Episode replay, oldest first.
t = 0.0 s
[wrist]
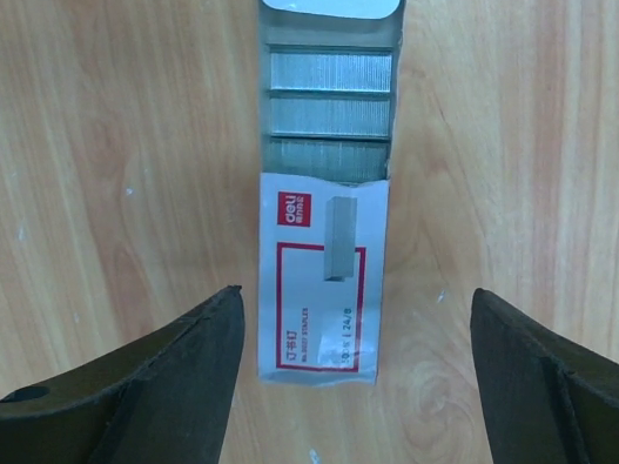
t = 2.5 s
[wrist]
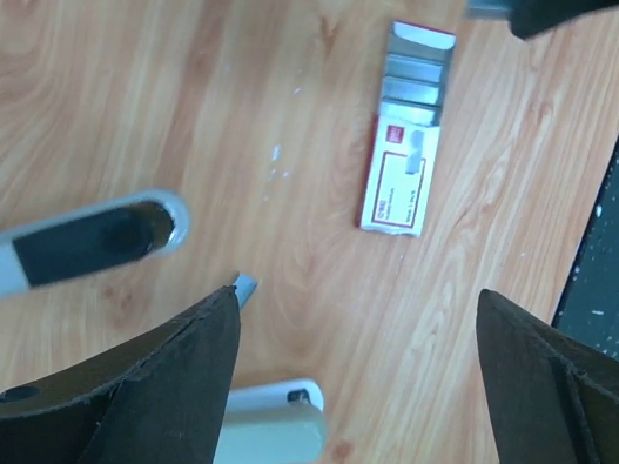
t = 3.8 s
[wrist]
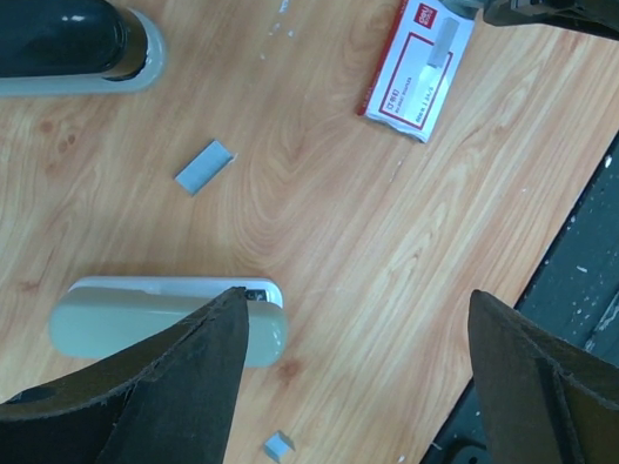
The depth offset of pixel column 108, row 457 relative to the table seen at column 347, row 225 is -216 millimeters.
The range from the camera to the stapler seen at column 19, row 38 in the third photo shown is 186 millimeters.
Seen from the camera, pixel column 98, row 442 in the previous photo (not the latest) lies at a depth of 71 millimeters.
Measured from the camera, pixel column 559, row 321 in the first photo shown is 163 millimeters away.
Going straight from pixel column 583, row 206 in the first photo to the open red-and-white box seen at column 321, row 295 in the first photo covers 87 millimeters.
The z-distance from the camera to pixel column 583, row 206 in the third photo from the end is 152 millimeters.
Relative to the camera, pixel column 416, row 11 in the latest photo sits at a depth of 251 millimeters.
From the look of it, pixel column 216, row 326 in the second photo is 125 millimeters from the camera.
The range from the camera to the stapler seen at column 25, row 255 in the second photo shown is 247 millimeters.
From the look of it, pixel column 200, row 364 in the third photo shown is 105 millimeters from the camera.
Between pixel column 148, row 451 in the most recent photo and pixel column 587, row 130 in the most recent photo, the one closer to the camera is pixel column 148, row 451 in the most recent photo.
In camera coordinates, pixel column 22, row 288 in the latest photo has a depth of 263 millimeters.
